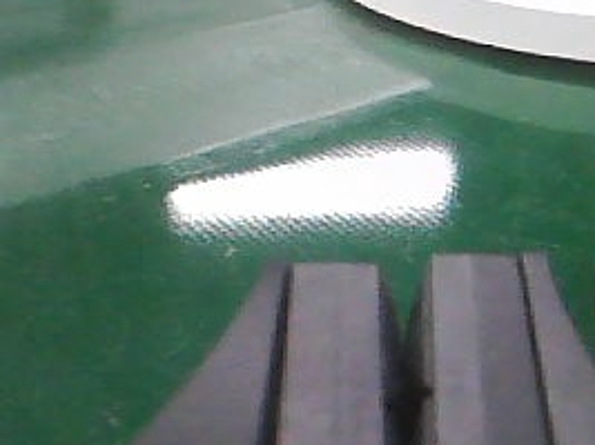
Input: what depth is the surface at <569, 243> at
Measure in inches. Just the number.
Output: 19.7
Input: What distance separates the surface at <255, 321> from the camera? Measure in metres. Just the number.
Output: 0.110
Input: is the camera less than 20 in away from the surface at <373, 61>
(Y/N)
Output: N
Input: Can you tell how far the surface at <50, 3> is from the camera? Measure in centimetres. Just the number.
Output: 83.8
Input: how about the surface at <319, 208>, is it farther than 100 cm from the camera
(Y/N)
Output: N
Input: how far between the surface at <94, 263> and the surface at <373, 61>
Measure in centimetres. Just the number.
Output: 27.7
